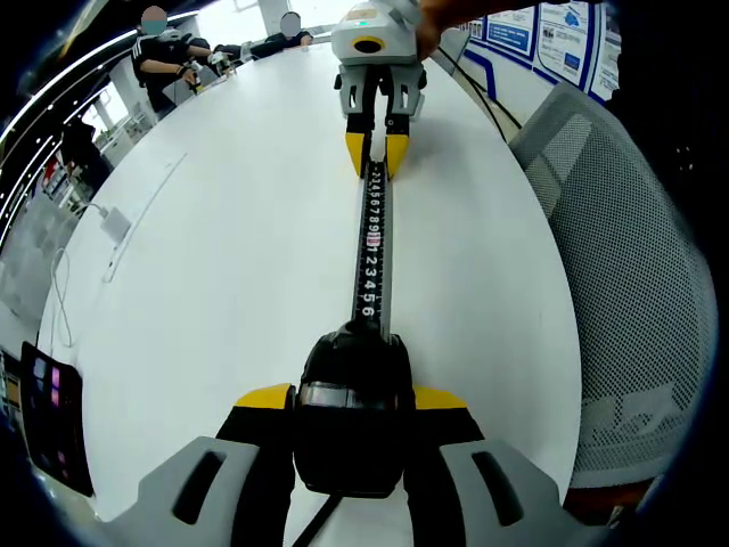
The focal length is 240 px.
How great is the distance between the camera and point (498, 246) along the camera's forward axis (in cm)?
20.1

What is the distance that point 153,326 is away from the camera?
0.606 ft

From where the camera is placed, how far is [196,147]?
1.176ft

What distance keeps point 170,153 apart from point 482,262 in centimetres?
65.4

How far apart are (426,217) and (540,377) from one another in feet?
0.60

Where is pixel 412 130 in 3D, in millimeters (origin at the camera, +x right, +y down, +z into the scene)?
(80, -215, 299)

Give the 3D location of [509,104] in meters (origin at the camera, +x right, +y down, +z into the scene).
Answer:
(1.664, -1.903, 1.728)

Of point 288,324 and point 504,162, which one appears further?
point 504,162

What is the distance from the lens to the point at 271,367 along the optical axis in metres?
0.17

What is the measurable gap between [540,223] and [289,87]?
2.063 feet

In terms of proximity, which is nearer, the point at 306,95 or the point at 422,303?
the point at 422,303

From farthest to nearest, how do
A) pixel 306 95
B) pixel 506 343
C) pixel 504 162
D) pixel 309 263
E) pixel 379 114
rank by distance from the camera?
pixel 306 95, pixel 379 114, pixel 504 162, pixel 309 263, pixel 506 343

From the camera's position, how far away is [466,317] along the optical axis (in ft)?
0.58

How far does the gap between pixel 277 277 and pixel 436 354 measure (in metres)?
0.15

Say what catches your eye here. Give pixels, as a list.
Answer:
- case [354, 377]
- grey mesh chair [615, 286]

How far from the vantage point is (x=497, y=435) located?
131mm

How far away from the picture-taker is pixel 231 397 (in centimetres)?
15.7

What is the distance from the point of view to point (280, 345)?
6.98 inches
